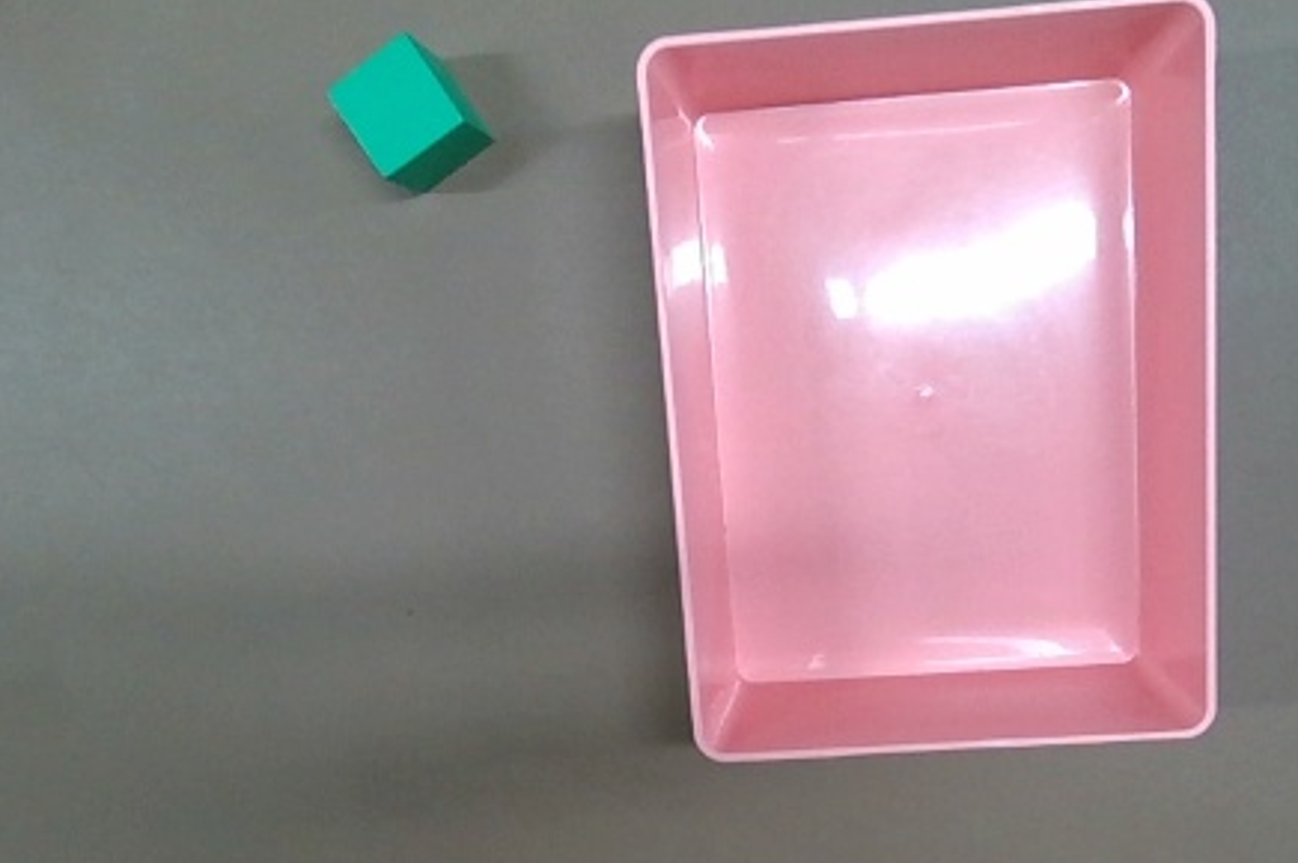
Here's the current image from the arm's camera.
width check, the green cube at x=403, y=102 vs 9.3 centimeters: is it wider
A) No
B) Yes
A
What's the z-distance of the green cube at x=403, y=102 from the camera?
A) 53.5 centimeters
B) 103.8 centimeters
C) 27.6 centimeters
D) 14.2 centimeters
A
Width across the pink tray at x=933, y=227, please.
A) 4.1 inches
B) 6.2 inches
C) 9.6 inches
C
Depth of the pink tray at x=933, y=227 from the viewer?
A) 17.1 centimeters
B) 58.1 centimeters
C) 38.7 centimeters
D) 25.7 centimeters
B
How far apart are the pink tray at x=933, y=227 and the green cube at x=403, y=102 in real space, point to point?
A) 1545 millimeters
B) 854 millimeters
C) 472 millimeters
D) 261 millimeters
D
